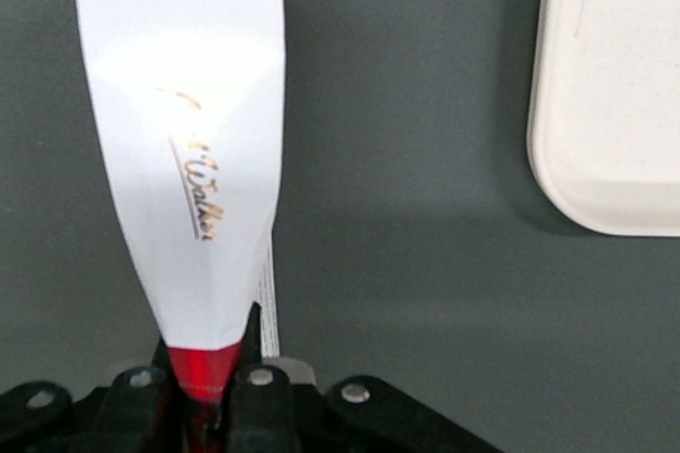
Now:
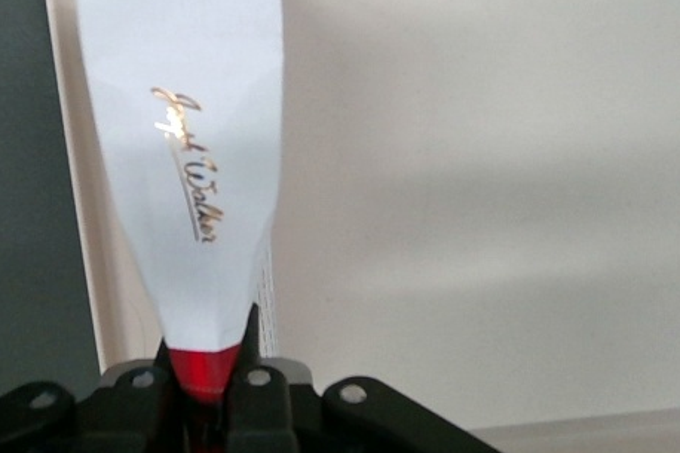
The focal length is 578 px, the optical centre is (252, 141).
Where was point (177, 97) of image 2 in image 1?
moved
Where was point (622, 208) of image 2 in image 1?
out of view
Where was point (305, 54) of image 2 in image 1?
out of view
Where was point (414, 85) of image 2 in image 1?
out of view
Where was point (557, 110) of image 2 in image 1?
out of view
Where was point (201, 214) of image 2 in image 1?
moved
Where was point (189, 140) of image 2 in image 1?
moved
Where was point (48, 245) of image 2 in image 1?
out of view
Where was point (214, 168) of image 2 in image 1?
moved
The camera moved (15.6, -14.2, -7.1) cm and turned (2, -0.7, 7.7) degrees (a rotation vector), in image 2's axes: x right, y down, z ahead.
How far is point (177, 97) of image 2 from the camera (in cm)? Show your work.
Same point in image 1: it moved, so can't triangulate
Estimated depth ~ 11.7 cm
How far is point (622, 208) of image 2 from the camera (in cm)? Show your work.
Same point in image 1: out of view, so can't triangulate
Estimated depth ~ 25.9 cm
